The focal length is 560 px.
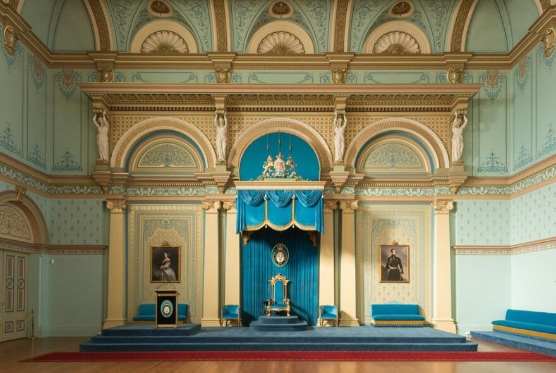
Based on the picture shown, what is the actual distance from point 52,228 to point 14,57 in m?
5.20

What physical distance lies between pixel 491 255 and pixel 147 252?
10.7m

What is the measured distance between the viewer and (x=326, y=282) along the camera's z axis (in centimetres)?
1720

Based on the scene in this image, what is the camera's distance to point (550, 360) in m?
12.2

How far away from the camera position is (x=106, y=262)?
685 inches

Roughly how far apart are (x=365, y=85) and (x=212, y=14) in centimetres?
534

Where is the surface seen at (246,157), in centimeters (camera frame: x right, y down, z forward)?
(-101, -93, 1770)

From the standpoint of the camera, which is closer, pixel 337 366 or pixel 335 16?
pixel 337 366

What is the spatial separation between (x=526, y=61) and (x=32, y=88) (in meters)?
14.6

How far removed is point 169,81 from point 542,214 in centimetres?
1173

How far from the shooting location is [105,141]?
17.4m

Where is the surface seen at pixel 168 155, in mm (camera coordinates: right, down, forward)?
(-3512, -1002, 18000)

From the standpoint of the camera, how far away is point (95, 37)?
1784 centimetres

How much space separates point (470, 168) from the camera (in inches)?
696

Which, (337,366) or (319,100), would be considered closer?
(337,366)

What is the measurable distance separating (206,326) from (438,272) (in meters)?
7.24

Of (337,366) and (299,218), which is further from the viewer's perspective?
(299,218)

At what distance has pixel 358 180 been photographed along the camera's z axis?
1762 cm

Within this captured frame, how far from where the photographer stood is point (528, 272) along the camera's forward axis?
16172mm

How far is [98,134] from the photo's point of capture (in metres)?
17.4

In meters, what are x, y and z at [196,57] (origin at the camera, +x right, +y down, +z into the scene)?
(-2.60, -4.12, 17.98)
